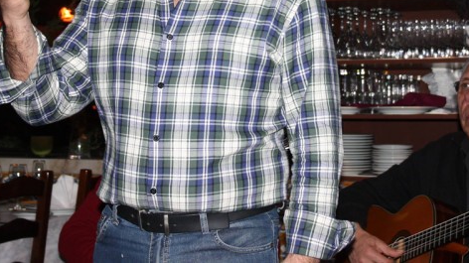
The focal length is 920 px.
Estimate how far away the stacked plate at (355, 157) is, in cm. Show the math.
Edge pixels: (357, 133), (357, 175)
Real size ~ 17.9 cm
Size in pixels = 175 - 133 = 42 px
Distance from the camera = focal length * real size / size in pixels = 920 * 17.9 / 42 = 392.1 cm
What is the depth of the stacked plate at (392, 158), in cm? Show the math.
Edge pixels: (372, 151), (413, 151)
Real size ~ 17.3 cm
Size in pixels = 413 - 372 = 41 px
Distance from the camera = focal length * real size / size in pixels = 920 * 17.3 / 41 = 388.2 cm
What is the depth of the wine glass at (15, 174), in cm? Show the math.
Edge pixels: (18, 163), (13, 210)
Real size ~ 20.3 cm
Size in pixels = sqrt((18 - 13)**2 + (210 - 163)**2) = 47 px
Distance from the camera = focal length * real size / size in pixels = 920 * 20.3 / 47 = 397.4 cm
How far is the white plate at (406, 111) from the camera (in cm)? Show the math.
Edge pixels: (375, 109), (436, 109)
Real size ~ 25.7 cm
Size in pixels = 436 - 375 = 61 px
Distance from the camera = focal length * real size / size in pixels = 920 * 25.7 / 61 = 387.6 cm
